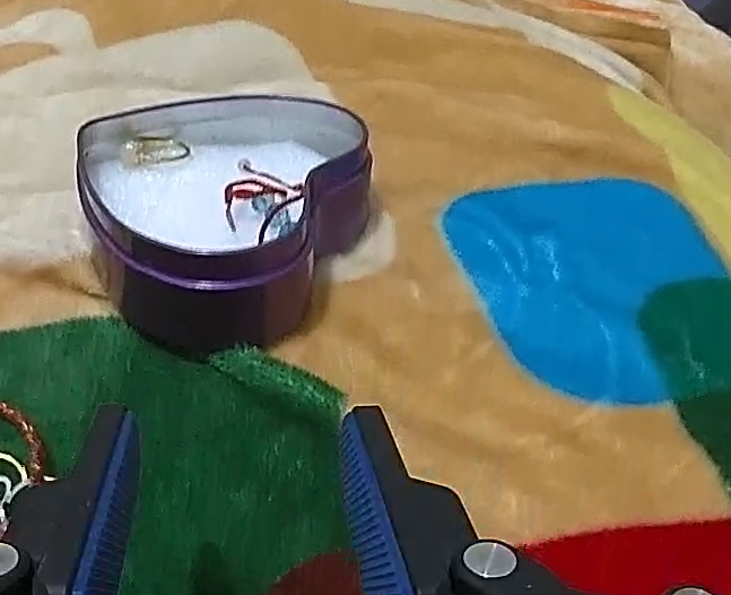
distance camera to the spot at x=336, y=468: 0.174 m
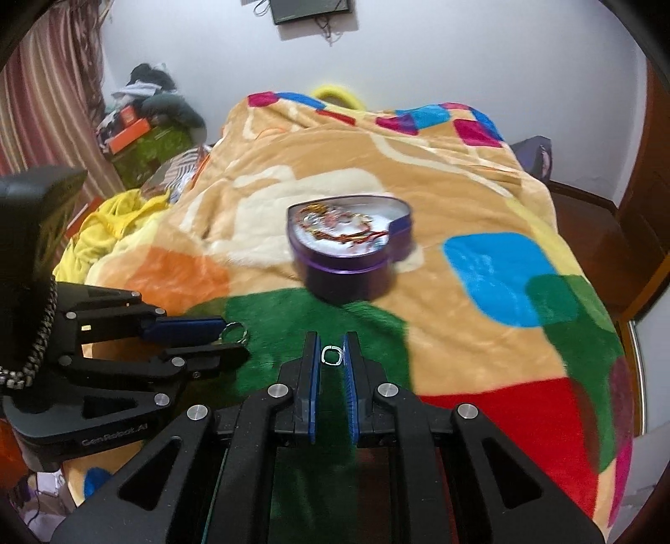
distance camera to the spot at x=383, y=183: 0.271 m
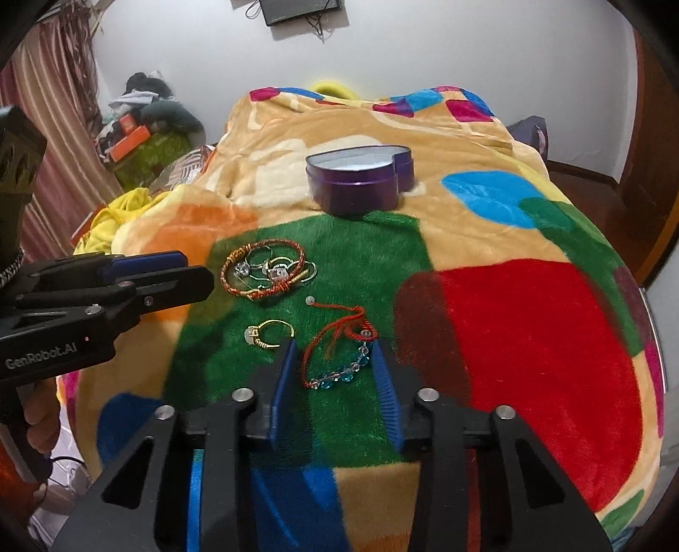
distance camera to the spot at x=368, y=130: 0.310 m
